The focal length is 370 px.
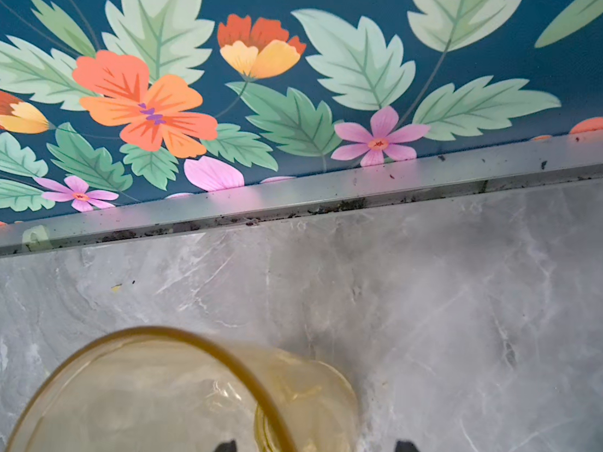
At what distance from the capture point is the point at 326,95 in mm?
205

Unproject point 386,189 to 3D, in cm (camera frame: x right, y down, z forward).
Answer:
(5.9, -2.3, 25.1)

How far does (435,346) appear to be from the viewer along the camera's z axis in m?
0.197

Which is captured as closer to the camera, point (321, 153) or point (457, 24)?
point (457, 24)

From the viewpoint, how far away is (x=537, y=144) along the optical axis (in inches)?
9.05

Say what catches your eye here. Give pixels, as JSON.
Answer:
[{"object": "tall yellow glass", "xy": [116, 416]}]

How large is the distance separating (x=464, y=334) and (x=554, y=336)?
4.2cm

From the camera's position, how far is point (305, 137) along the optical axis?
0.238m

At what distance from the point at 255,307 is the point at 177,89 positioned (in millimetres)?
128

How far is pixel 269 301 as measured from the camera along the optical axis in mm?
236

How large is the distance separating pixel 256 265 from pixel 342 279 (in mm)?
60

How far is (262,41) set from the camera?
17.5cm

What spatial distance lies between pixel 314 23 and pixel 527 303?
0.551ft

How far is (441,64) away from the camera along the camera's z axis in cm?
18.4

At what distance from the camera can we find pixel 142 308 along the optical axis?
0.871ft

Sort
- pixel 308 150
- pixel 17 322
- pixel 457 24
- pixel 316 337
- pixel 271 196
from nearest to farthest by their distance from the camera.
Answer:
1. pixel 457 24
2. pixel 316 337
3. pixel 308 150
4. pixel 271 196
5. pixel 17 322

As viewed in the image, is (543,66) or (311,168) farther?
(311,168)

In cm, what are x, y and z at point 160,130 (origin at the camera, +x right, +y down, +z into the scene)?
(-8.6, -5.5, 23.5)
